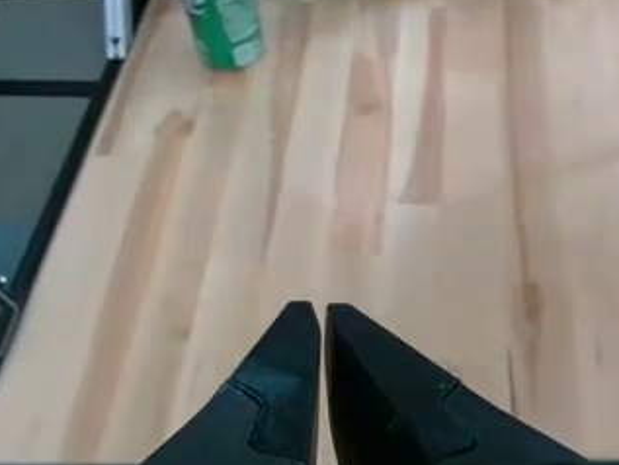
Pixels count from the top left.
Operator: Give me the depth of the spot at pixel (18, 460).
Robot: It's 16.6 inches away.
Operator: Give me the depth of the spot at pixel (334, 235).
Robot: It's 19.4 inches away.
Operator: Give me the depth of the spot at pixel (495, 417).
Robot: It's 2.7 inches away.
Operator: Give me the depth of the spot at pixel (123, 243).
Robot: It's 20.2 inches away.
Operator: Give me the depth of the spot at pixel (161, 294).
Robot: It's 19.0 inches away.
